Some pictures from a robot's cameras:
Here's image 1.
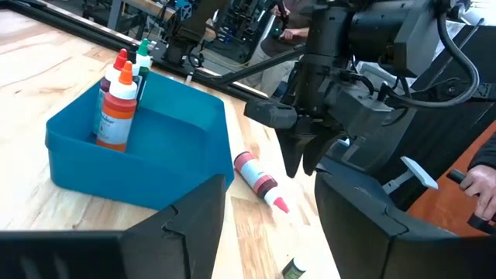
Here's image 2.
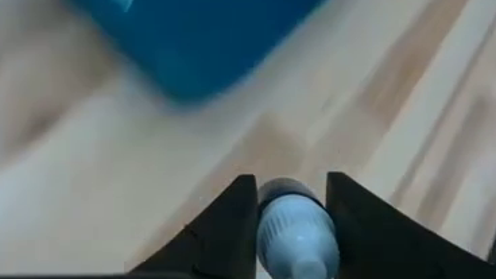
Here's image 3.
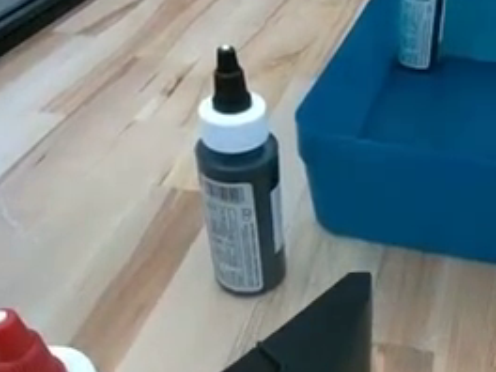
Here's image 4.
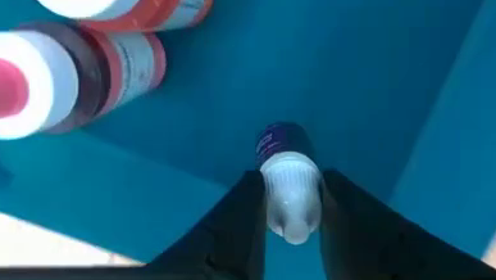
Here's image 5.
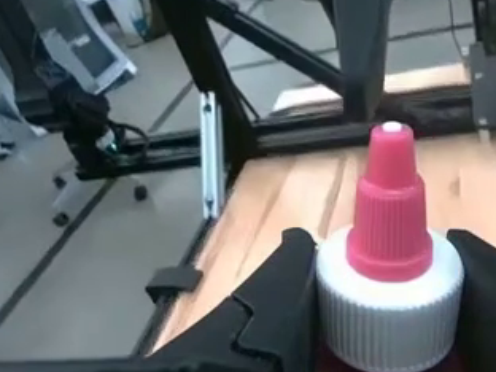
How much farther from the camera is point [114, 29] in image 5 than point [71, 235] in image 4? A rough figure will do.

4096 millimeters

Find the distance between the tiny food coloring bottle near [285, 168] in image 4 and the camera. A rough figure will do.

Around 104 millimeters

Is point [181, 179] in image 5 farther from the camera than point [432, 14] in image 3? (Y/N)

Y

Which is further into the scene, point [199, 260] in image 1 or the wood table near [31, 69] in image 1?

The wood table near [31, 69] in image 1

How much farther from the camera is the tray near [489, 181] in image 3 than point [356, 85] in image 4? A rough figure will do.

68 millimeters

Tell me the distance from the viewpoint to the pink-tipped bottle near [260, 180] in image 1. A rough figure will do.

Around 384 millimeters

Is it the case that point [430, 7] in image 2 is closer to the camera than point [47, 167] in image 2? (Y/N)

N

